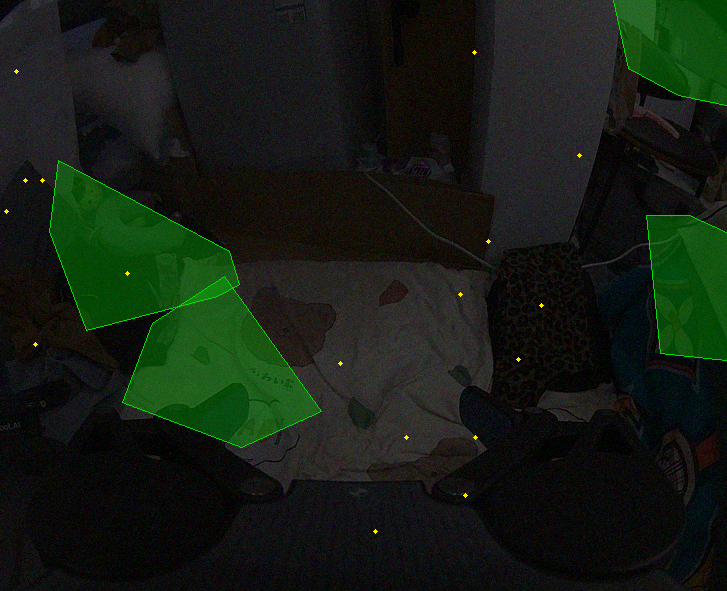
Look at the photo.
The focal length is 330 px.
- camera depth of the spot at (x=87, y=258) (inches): 25.4
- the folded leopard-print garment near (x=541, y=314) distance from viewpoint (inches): 23.9
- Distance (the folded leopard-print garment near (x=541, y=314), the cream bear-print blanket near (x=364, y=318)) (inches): 14.6
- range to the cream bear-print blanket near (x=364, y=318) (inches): 28.3
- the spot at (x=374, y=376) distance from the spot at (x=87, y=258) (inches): 30.0
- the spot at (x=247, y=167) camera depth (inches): 32.6
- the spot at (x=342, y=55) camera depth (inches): 24.7
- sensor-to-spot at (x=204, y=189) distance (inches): 33.4
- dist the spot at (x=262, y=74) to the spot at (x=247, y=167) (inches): 10.7
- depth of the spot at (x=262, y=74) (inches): 24.4
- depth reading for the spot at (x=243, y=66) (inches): 23.9
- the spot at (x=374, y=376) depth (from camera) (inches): 24.8
